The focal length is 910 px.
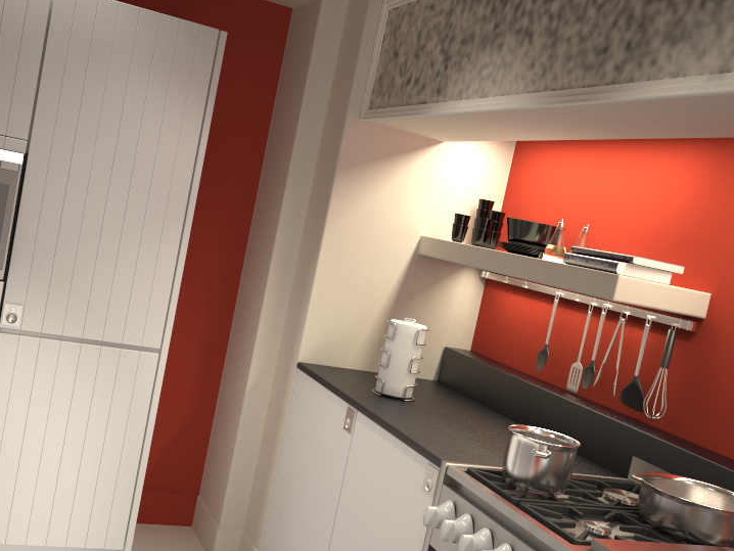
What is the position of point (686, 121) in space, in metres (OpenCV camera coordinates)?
(0.83, -0.40, 2.39)

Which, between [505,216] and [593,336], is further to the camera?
[505,216]

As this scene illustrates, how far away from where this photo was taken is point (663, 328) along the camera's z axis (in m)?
3.10

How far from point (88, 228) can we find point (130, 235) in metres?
0.16

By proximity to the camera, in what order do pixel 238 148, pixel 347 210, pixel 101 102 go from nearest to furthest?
pixel 101 102 → pixel 347 210 → pixel 238 148

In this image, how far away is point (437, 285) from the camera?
4101 millimetres

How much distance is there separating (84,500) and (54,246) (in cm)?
102

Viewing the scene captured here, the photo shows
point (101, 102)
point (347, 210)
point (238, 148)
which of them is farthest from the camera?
point (238, 148)

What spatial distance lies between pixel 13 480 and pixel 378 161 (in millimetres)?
1972

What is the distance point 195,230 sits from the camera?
4.35m

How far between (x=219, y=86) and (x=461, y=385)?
180cm

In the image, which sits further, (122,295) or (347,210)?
(347,210)

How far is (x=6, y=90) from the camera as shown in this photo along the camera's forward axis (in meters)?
3.28

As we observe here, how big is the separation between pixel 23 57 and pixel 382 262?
1658 mm

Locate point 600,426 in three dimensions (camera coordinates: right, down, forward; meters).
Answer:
(0.79, 0.52, 3.09)

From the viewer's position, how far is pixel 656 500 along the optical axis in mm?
2350

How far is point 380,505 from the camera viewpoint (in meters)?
2.98

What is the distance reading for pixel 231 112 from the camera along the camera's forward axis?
435 centimetres

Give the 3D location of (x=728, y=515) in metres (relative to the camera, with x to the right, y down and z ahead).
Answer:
(0.90, 0.60, 2.27)

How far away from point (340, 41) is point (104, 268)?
1460 millimetres

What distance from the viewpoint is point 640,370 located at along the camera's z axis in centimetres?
317

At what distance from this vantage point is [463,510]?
249 centimetres

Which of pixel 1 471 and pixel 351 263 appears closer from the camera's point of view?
pixel 1 471
